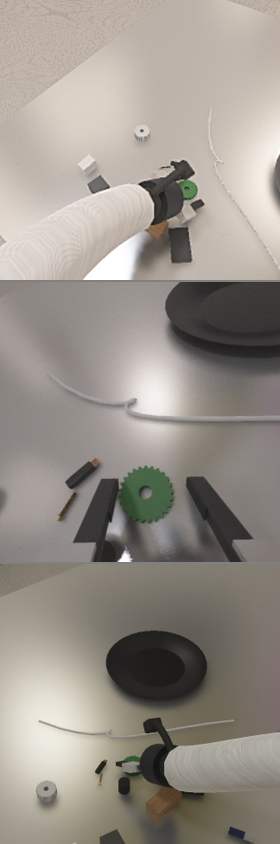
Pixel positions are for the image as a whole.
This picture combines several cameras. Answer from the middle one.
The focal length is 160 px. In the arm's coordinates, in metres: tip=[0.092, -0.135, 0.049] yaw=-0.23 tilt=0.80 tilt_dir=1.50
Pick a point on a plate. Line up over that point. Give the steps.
Plate: pixel (257, 300)
Going straight down, the gripper lands at: (152, 482)
Error right in the image ≈ 0.177 m
Error up in the image ≈ 0.270 m
Image right, in the arm's axes = (cos(yaw), sin(yaw)) = (cos(-0.23), sin(-0.23)) = (0.974, -0.228)
Image up, in the arm's axes = (-sin(yaw), cos(yaw)) = (0.228, 0.974)
Move = error right · image right + error up · image up = 0.177 · (0.974, -0.228) + 0.270 · (0.228, 0.974) = (0.234, 0.223) m
New position = tip + move = (0.092, -0.135) + (0.234, 0.223) = (0.326, 0.088) m
Length of the move = √(0.234² + 0.223²) = 0.323 m
Lined up already (within 0.02 m)? 0.323 ≥ 0.02, so no
